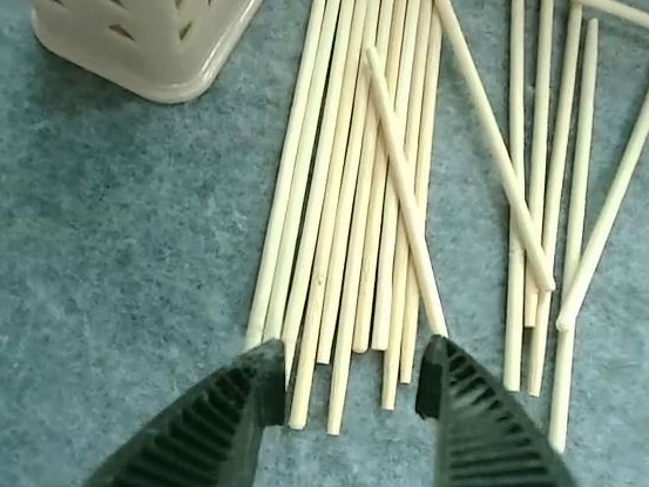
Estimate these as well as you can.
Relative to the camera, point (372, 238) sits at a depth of 7.9in.
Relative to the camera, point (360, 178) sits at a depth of 8.2in.
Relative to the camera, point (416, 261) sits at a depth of 7.8in.
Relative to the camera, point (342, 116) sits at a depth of 8.4in.
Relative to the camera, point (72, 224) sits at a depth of 7.5in.
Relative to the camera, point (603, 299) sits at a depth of 8.2in.
